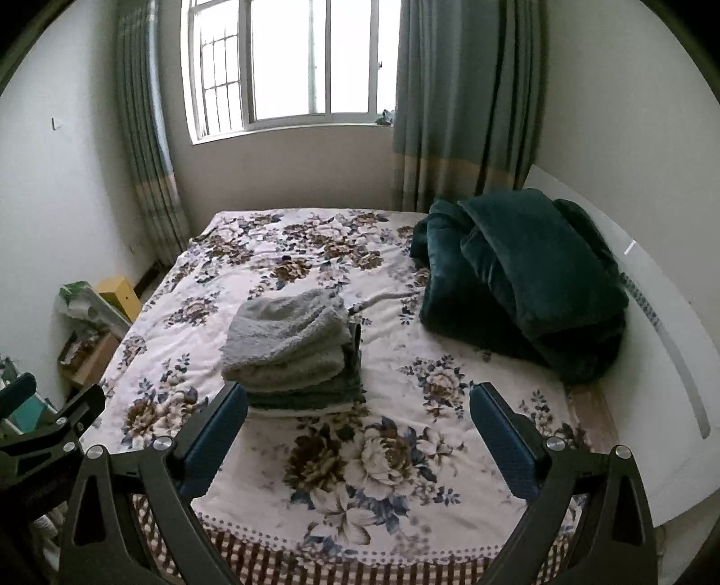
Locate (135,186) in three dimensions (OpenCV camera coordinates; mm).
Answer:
(-1746, -924, 1478)

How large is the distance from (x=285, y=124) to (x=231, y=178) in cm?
54.1

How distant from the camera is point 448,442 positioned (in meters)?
0.642

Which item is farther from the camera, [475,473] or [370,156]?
[370,156]

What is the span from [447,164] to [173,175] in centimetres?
194.2

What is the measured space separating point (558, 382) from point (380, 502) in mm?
714

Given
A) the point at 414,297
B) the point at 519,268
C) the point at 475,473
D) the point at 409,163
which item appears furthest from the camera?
the point at 409,163

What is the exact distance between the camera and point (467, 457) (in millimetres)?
604

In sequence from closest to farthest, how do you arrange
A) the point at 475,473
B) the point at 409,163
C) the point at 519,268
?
1. the point at 475,473
2. the point at 519,268
3. the point at 409,163

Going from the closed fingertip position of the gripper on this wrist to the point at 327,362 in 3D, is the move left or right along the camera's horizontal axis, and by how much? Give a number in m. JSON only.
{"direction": "left", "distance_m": 0.067}

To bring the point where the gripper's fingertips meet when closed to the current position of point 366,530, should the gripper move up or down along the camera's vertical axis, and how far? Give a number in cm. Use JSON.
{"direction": "down", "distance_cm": 47.7}

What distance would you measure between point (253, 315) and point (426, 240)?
785 mm

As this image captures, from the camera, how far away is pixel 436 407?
0.725 metres

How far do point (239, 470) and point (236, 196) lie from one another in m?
1.820

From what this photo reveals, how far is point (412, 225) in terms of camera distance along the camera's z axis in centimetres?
146.4

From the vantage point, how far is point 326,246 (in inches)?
50.89

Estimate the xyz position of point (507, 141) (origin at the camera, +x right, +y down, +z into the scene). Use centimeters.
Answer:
(92.5, -101.4, 131.9)

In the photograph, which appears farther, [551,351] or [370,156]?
[370,156]

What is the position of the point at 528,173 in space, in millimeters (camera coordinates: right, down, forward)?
(1090, -838, 1386)

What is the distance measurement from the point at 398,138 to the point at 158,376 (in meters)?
1.668

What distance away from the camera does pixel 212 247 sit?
1.310 meters

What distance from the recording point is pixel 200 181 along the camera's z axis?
1684mm

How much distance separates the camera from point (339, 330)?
1.960 feet

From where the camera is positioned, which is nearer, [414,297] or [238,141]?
[414,297]

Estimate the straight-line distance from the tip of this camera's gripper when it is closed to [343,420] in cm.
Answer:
63.1

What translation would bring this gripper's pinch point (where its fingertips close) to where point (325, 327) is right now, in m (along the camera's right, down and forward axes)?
(-0.072, 0.013, 0.444)

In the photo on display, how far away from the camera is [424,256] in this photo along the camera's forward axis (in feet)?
3.878
